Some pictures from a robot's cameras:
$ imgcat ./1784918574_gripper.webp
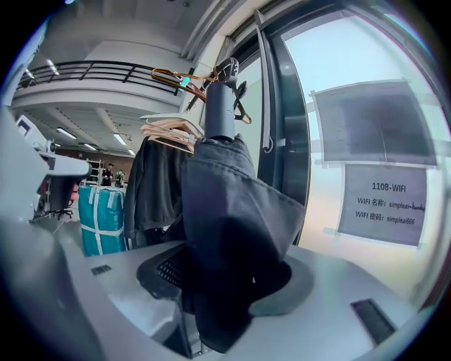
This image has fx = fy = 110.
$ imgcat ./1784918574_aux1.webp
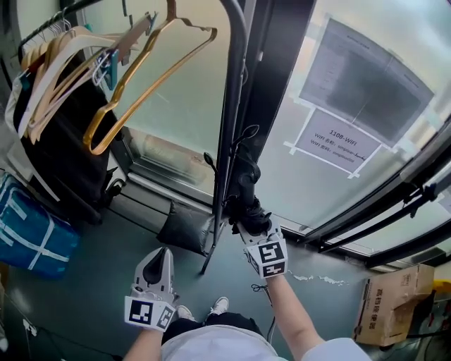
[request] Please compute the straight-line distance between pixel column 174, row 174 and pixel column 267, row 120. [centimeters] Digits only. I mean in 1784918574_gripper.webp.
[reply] 69.7
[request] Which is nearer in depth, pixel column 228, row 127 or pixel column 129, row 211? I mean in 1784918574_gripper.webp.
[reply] pixel column 228, row 127
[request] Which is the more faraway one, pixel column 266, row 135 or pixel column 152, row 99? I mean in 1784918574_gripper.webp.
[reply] pixel column 152, row 99
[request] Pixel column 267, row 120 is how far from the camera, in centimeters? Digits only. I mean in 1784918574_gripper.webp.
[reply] 38.1
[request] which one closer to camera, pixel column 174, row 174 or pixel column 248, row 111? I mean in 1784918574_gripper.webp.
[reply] pixel column 248, row 111
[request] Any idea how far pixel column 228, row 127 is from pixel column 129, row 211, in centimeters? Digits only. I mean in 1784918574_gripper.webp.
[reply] 70.7
